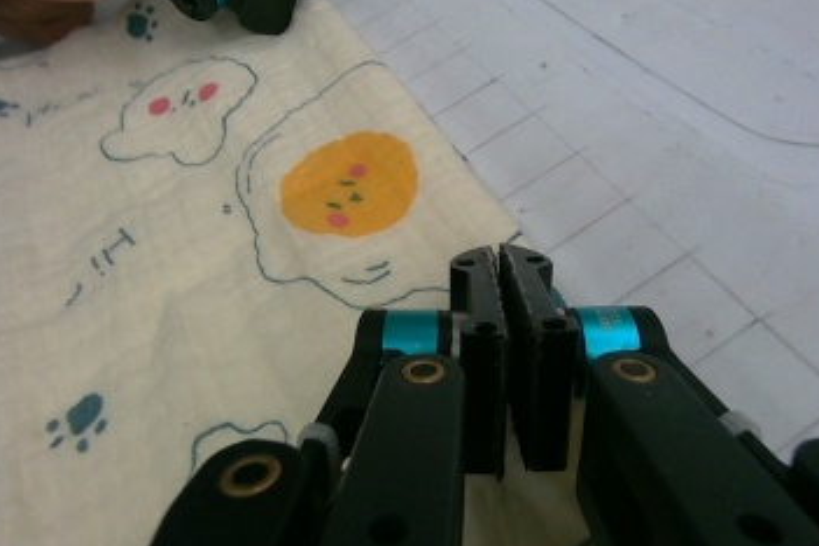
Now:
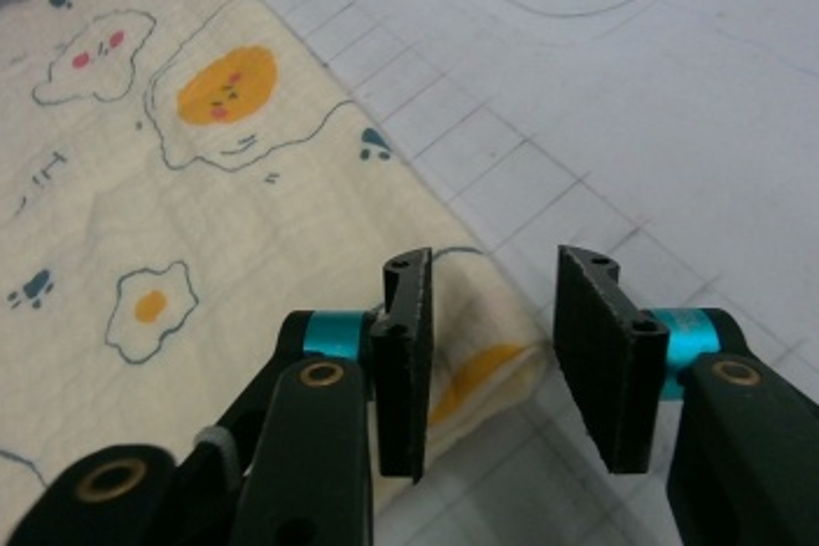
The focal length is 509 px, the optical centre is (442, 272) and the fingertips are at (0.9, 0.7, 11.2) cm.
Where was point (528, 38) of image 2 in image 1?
[747, 168]
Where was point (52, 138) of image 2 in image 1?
[119, 206]
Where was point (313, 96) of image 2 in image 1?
[469, 227]
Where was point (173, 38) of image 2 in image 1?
[279, 103]
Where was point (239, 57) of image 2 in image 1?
[363, 143]
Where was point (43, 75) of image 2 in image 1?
[114, 120]
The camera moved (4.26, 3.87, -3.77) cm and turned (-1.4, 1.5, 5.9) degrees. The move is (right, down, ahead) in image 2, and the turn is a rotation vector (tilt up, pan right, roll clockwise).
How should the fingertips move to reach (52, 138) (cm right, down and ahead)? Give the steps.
In image 1: (119, 206)
Lens distortion: small
With the camera's turn undone = (119, 206) rotated by (1.4, -1.5, -5.9) degrees = (93, 227)
Parallax in y = 227 - 138 = 89 px
Pixels from centre = 227 - 272 = -45 px
Depth = (focal length · move down - pixels from centre · move ahead) / parallax = (509 · 3.87 - (-45) · (-3.77)) / 89 = (1969.83 - 169.65) / 89 = 1800.18 / 89 = 20.2 cm
Right of the camera ≈ -15.7 cm
Down from the camera ≈ -5.4 cm
Offset = (right, down, depth) - fingertips = (-15.7, -5.4, 20.2) - (0.9, 0.7, 11.2) = (-16.6, -6.1, 9.0) cm
Would the fingertips close on that exact spot? no
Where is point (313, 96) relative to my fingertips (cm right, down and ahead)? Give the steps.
In image 1: (469, 227)
Lens distortion: small
With the camera's turn undone = (469, 227) rotated by (1.4, -1.5, -5.9) degrees = (450, 213)
Parallax in x = 450 - 313 = 137 px
Pixels from centre = 450 - 442 = 8 px
Depth = (focal length · move right - pixels from centre · move ahead) / parallax = (509 · 4.26 - 8 · (-3.77)) / 137 = (2168.34 - (-30.16)) / 137 = 2198.5 / 137 = 16.0 cm
Right of the camera = (x - centre x) · depth / focal length = (313 - 442) · 16.0 / 509 = -4.1 cm
Down from the camera = (y - centre y) · depth / focal length = (96 - 272) · 16.0 / 509 = -5.5 cm
Offset = (right, down, depth) - fingertips = (-4.1, -5.5, 16.0) - (0.9, 0.7, 11.2) = (-5.0, -6.2, 4.8) cm
Would the fingertips close on that exact spot? no
